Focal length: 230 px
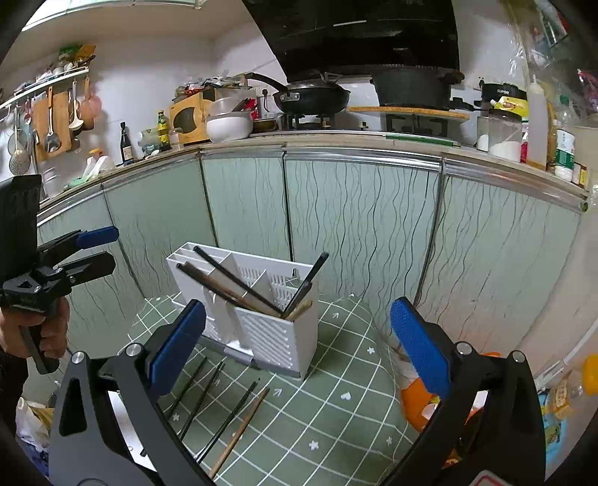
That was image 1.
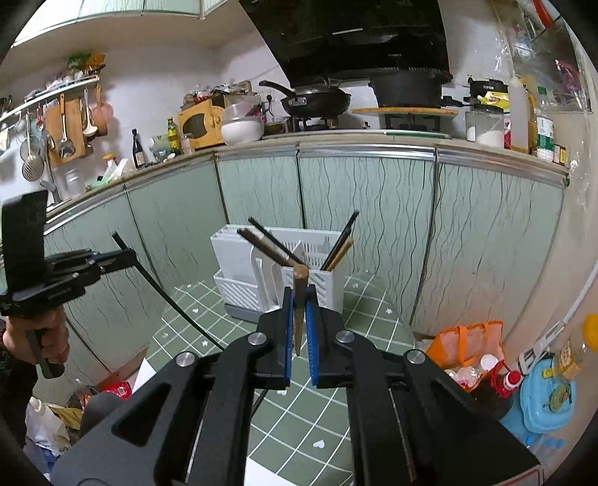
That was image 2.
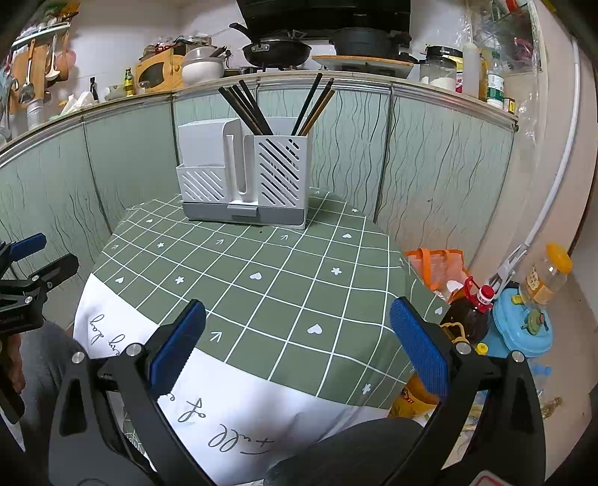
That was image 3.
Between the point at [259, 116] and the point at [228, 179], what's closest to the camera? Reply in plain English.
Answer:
Of the point at [259, 116] and the point at [228, 179], nearest the camera position is the point at [259, 116].
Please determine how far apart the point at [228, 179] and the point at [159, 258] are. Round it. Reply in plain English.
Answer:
The vector from the point at [228, 179] to the point at [159, 258] has a length of 18cm.
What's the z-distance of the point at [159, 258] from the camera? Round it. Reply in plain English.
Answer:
The point at [159, 258] lies at roughly 32cm from the camera.
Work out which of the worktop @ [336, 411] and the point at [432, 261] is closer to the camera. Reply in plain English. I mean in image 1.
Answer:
Depth-wise, of the worktop @ [336, 411] and the point at [432, 261], the nearer is the worktop @ [336, 411].
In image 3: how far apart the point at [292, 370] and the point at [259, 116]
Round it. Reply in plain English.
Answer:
A straight line from the point at [292, 370] to the point at [259, 116] would be 35cm long.
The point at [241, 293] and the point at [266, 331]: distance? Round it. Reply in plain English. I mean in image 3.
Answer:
Measured point to point, the point at [241, 293] and the point at [266, 331] are 6cm apart.
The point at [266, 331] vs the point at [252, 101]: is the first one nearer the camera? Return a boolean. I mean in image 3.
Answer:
True
